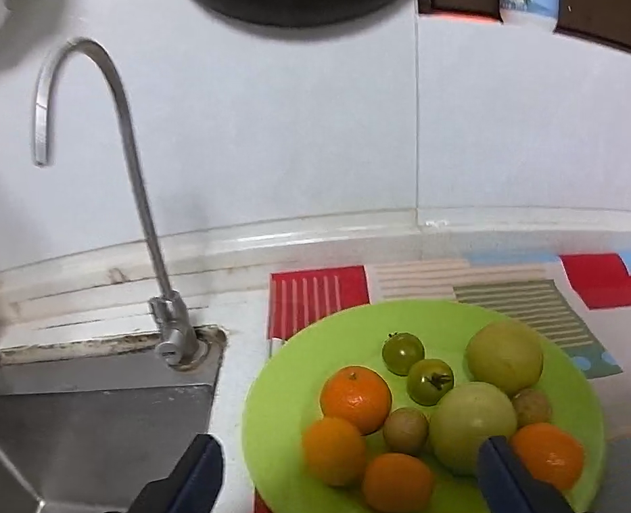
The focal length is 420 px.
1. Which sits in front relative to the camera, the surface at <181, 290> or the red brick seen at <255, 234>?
I can't tell, because I don't see any red brick.
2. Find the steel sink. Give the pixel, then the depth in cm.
<16, 448>, 26.1 cm
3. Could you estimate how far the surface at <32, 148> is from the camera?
It's 33.9 cm away.
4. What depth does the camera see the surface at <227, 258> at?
The depth is 38.9 cm.
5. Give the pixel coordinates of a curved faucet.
<141, 196>
